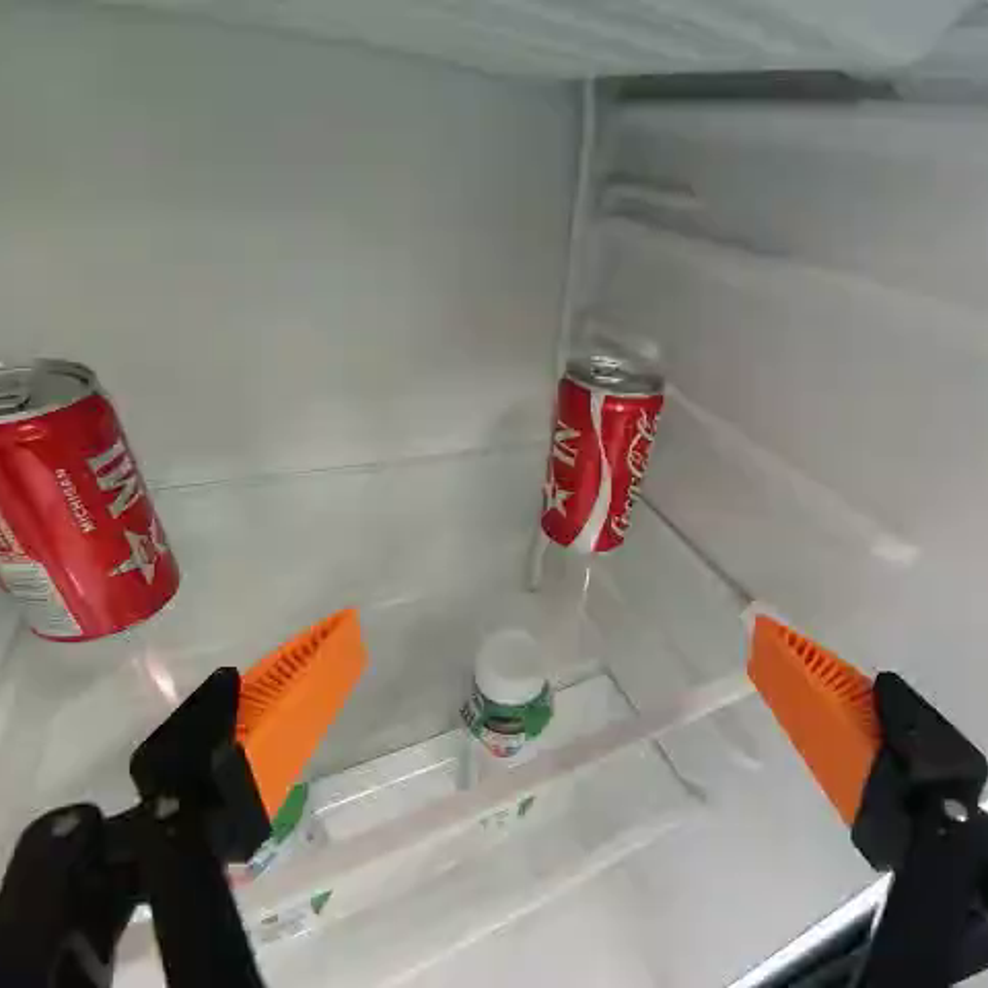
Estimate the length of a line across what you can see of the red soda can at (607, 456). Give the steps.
Physical span ≈ 5.1 cm
Edges: (553, 442), (645, 466)
Span in the image = sqrt((645 - 553)^2 + (466 - 442)^2) = 95 px
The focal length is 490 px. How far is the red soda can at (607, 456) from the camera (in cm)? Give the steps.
Depth = focal length * physical span / span in the image = 490 * 5.1 / 95 = 26.3 cm
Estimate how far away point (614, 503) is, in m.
0.271
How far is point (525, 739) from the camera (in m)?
0.267
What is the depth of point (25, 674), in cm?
27.8
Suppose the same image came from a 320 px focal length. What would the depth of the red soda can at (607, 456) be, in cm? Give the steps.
Depth = focal length * physical span / span in the image = 320 * 5.1 / 95 = 17.2 cm
